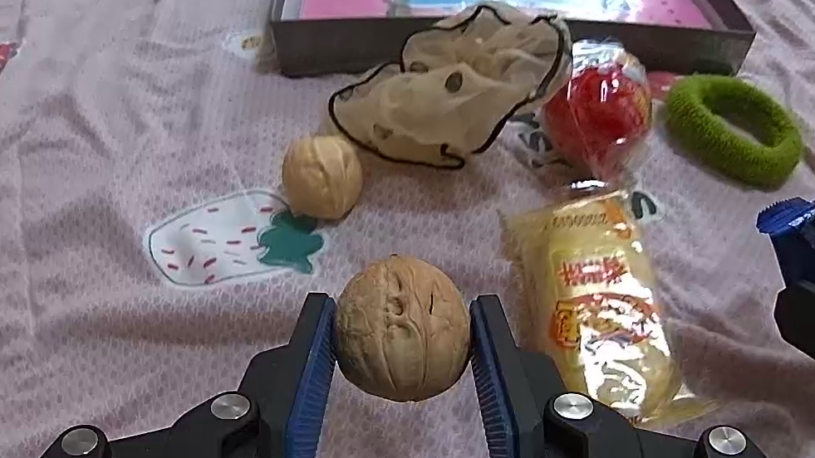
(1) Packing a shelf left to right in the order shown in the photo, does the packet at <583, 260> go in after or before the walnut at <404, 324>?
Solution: after
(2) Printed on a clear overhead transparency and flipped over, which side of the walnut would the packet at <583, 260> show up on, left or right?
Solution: left
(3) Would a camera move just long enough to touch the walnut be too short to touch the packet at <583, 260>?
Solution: yes
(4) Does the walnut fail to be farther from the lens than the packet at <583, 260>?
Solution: yes
